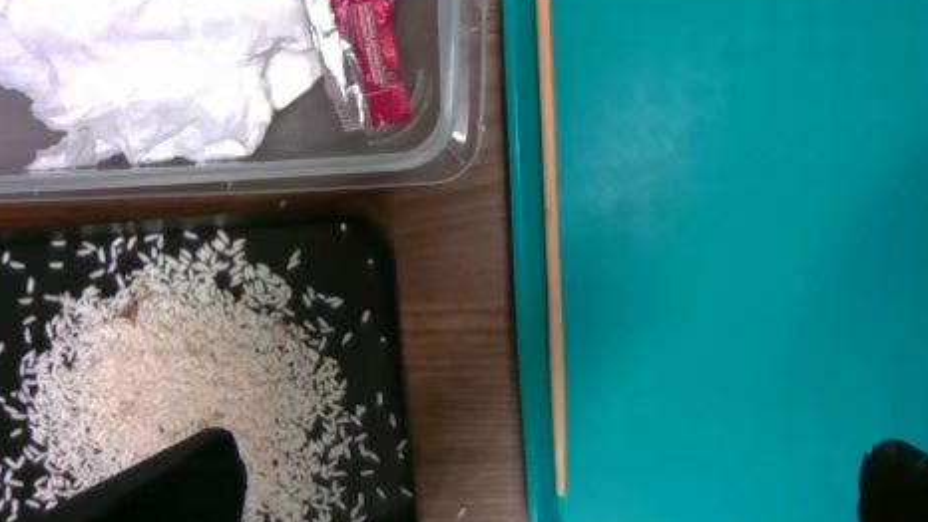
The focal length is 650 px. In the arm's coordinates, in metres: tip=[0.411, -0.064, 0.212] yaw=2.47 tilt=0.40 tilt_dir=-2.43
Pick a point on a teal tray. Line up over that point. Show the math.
Teal tray: pixel (847, 42)
Where the gripper would land: (518, 284)
Offset right in the image ≈ 0.157 m
Offset up in the image ≈ 0.114 m
Image right, in the arm's axes = (cos(yaw), sin(yaw)) = (cos(2.47), sin(2.47)) = (-0.783, 0.622)
Image up, in the arm's axes = (-sin(yaw), cos(yaw)) = (-0.622, -0.783)
Move = offset right * image right + offset up * image up = 0.157 * (-0.783, 0.622) + 0.114 * (-0.622, -0.783) = (-0.194, 0.008) m
New position = tip + move = (0.411, -0.064) + (-0.194, 0.008) = (0.217, -0.056) m
Length of the move = sqrt((-0.194)^2 + 0.008^2) = 0.194 m
Lined up already (within 0.02 m)? 0.194 >= 0.02, so no
